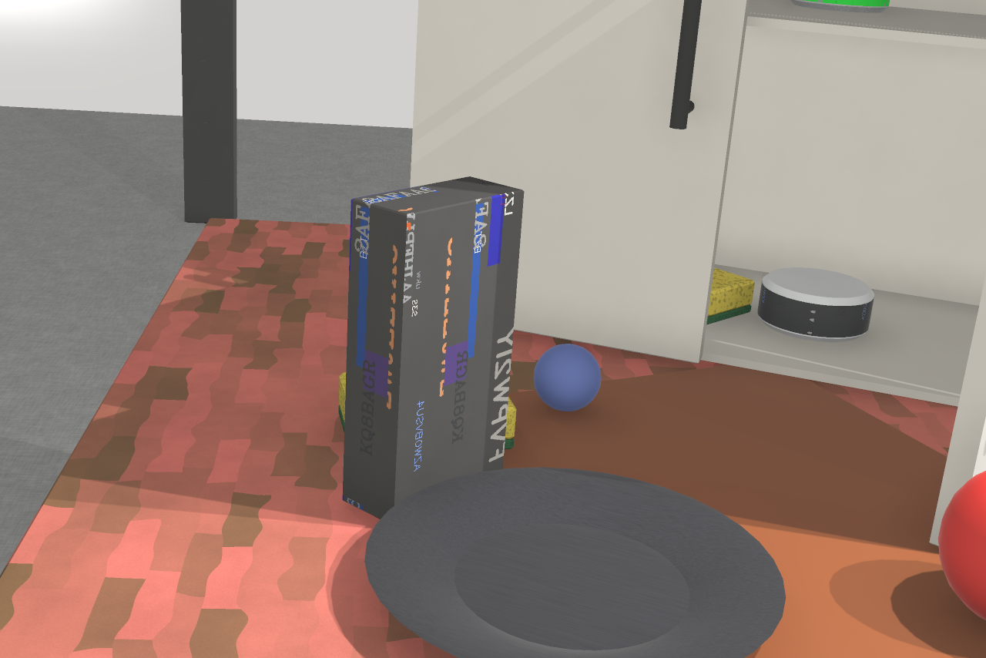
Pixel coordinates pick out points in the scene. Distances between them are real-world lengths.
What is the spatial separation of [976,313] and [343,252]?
542mm

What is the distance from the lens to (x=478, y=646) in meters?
0.51

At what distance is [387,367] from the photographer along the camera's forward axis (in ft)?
1.97

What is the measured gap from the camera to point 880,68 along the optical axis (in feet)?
3.30

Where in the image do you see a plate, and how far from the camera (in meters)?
(572, 569), 0.587 meters

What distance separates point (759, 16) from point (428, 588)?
45.9 centimetres

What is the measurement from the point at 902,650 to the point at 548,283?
1.345 feet

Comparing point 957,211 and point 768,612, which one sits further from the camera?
point 957,211

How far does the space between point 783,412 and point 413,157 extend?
32.2 centimetres

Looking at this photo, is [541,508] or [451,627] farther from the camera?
[541,508]

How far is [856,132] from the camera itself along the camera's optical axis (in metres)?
1.03

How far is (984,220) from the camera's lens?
3.323 feet

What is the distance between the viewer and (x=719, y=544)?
60.3 cm

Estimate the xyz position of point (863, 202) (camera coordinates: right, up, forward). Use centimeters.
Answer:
(31.6, 10.8, 104.1)

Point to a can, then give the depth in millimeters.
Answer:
(815,304), 907 millimeters

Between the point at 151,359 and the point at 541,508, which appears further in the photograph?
the point at 151,359

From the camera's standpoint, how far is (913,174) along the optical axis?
1021mm

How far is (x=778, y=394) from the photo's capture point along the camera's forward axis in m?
0.83

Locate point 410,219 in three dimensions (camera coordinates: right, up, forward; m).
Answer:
(-0.038, 0.051, 0.570)
